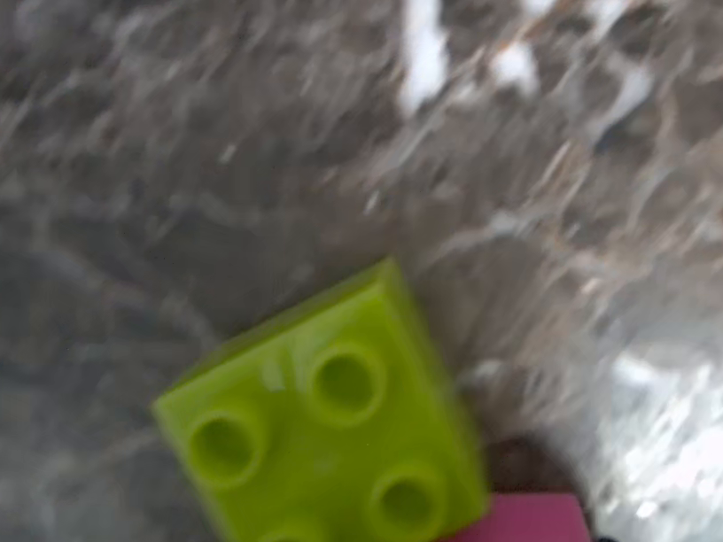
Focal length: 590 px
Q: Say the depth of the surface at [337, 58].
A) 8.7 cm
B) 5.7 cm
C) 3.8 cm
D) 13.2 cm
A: A
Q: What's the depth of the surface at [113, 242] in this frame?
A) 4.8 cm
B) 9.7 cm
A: B
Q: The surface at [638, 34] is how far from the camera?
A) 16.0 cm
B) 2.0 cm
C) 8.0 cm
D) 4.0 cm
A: C
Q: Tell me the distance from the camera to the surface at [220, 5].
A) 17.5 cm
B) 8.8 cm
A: B
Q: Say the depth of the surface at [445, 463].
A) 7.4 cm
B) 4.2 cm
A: A
